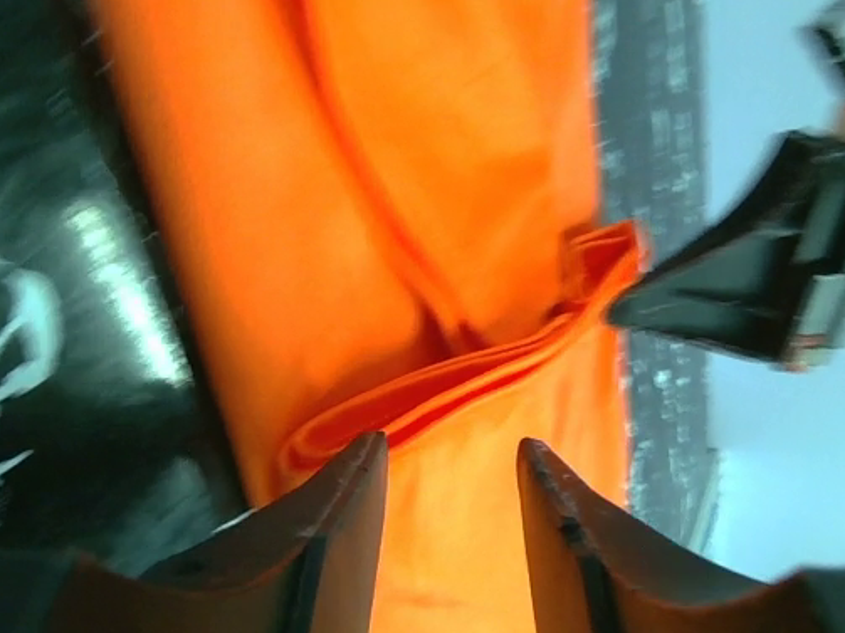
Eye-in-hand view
What is the distance between the camera and the orange fabric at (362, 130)? Tell me briefly.
Roughly 16.5 centimetres.
How far left/right must the TCP travel to sit in line with the orange fabric? Answer in a sentence.
My estimate is 2.3 centimetres left.
